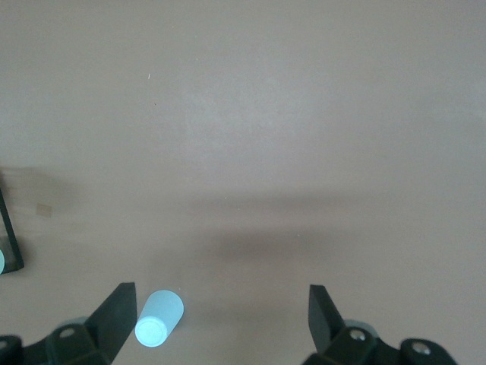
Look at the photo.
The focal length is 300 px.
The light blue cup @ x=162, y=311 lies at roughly 20 inches from the camera.
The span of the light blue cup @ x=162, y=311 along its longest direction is 4 inches.
